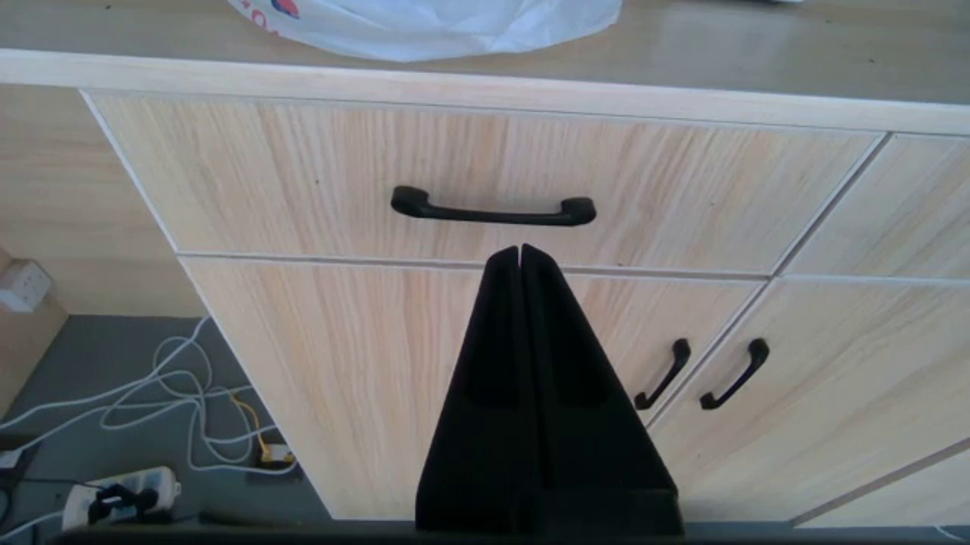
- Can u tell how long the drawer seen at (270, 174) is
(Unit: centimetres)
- 37.8 cm, roughly.
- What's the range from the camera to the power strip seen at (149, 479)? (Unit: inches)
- Its depth is about 38.3 in.
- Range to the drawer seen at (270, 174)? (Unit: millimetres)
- I'd estimate 265 mm.
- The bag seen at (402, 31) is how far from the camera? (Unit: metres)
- About 0.232 m from the camera.
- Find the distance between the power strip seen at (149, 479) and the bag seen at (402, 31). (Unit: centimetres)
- It comes to 108.4 cm.
